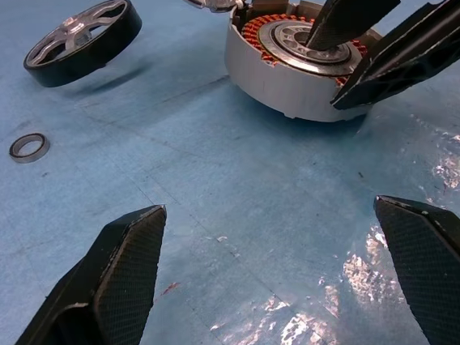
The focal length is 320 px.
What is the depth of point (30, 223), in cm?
14.6
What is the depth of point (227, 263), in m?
0.130
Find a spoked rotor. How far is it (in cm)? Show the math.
Pixel: (83, 40)
Opposite edges: (36, 80), (132, 5)
Span in the image = sqrt((132 - 36)^2 + (80 - 5)^2) = 122 px
Actual span ≈ 8.1 cm
Depth = focal length * actual span / span in the image = 320 * 8.1 / 122 = 21.2 cm
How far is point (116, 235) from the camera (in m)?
0.078
